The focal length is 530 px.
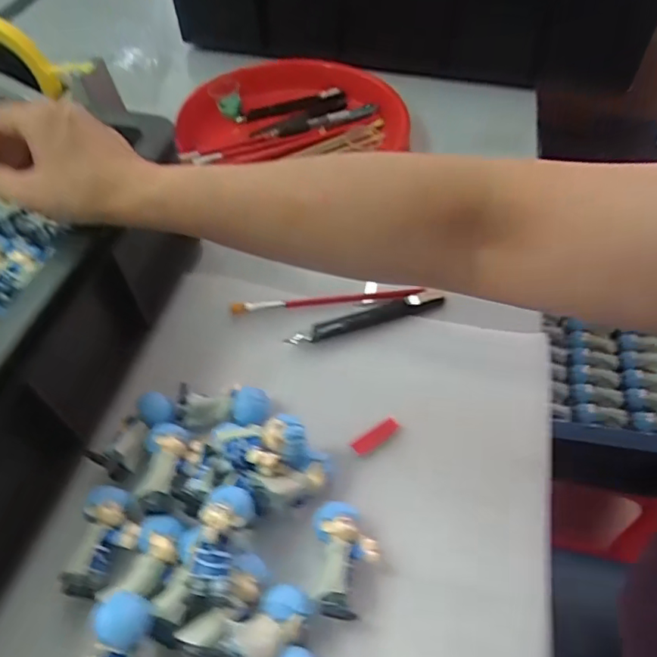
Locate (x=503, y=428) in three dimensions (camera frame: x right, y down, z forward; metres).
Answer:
(0.126, 0.071, 0.379)

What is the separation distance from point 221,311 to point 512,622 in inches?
11.89

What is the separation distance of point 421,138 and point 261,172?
55.0 cm

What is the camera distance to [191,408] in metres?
0.368

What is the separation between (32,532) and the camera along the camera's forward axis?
1.148 feet

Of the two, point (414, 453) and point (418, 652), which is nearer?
point (418, 652)

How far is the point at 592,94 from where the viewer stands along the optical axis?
888 mm

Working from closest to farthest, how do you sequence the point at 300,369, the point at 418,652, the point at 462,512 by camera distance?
the point at 418,652 < the point at 462,512 < the point at 300,369

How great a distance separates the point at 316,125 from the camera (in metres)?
0.623

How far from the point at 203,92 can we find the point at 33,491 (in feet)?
1.450

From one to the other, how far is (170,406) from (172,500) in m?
0.071

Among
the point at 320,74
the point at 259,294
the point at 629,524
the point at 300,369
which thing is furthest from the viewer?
the point at 629,524

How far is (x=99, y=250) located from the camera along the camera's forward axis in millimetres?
356

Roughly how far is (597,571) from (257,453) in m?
0.388

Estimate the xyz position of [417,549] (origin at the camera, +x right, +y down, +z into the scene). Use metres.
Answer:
(0.056, 0.139, 0.331)

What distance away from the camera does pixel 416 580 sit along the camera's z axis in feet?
1.051

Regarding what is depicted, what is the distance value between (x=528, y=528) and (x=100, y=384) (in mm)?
316

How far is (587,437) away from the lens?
1.801 ft

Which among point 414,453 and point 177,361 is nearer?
point 414,453

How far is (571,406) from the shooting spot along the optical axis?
0.669 m

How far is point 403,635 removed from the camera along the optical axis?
0.989 ft

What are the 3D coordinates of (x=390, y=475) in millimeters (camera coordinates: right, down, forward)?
(42, 100, 358)

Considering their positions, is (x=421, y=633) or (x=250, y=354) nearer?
(x=421, y=633)
